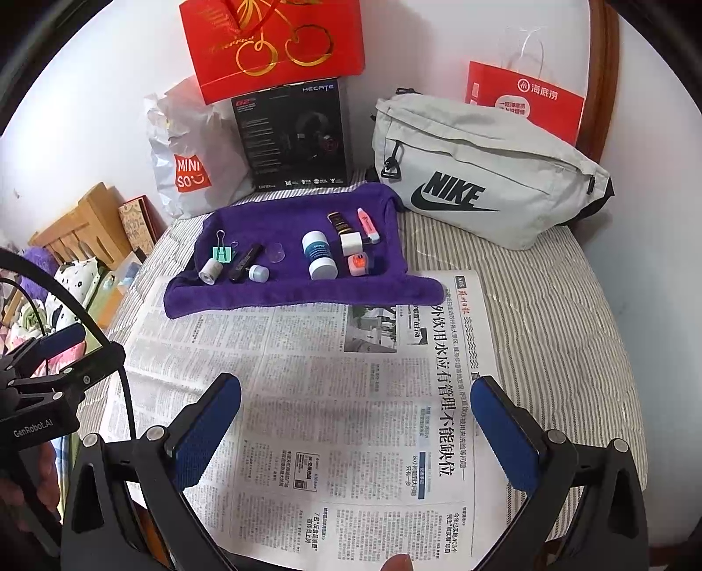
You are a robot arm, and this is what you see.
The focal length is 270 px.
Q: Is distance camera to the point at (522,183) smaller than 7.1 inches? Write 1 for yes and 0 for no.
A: 0
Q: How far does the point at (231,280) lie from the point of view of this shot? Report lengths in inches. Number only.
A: 14.6
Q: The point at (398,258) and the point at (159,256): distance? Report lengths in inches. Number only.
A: 19.3
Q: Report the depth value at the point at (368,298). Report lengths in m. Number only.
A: 0.331
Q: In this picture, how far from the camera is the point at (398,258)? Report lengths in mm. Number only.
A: 340
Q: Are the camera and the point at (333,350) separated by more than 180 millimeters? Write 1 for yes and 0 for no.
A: 1
